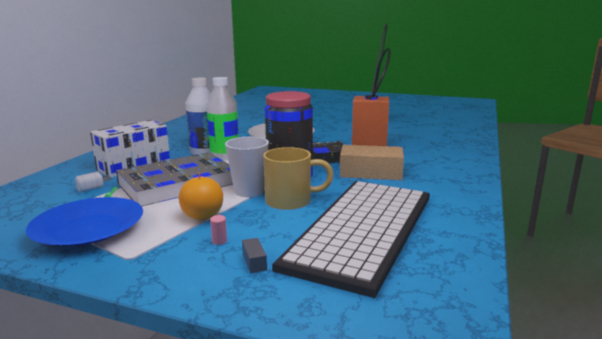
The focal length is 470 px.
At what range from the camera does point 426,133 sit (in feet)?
3.791

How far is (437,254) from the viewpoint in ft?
2.002

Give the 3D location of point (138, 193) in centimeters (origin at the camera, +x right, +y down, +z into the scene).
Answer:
(-25.9, 3.9, 74.6)

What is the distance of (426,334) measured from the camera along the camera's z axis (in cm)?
46.6

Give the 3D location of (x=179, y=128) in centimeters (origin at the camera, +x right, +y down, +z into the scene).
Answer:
(-32.0, -10.9, 122.8)

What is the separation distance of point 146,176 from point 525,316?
1.402 meters

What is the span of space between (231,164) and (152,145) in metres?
0.246

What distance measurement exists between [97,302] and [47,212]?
236mm

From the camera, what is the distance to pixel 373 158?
2.803ft

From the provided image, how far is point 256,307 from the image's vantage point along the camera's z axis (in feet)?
1.667

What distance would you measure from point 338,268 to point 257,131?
0.597 metres

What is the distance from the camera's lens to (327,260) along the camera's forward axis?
56.7 centimetres

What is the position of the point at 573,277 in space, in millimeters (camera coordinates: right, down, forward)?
(1060, 421, 1836)

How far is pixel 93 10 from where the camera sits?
115.1 centimetres

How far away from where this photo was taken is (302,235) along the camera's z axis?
63.4cm

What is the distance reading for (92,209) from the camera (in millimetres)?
723

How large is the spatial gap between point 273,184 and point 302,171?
0.166 feet

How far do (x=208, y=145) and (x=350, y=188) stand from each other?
36.4 cm
